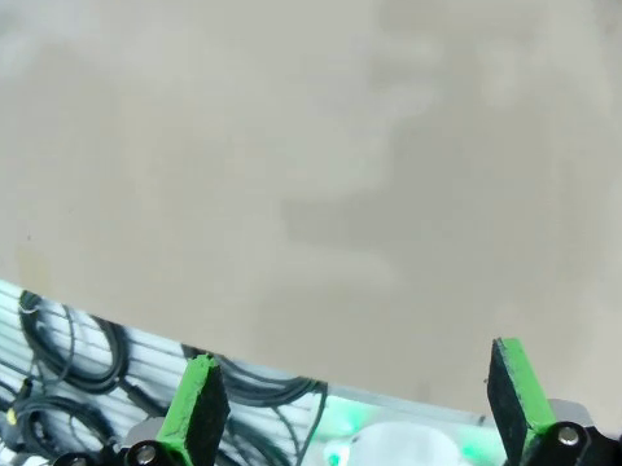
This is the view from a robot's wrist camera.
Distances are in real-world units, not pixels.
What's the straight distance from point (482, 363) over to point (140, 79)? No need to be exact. Around 284 mm.
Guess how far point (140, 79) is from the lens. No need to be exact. About 268 mm from the camera.
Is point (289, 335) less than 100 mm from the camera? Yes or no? No
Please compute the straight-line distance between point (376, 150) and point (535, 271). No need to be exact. 118 mm
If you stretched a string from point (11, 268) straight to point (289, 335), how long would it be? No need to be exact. Around 263 mm.
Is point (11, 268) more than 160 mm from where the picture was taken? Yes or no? Yes
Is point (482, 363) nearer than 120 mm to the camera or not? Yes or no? No
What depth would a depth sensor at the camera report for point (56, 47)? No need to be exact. I'd say 272 mm.
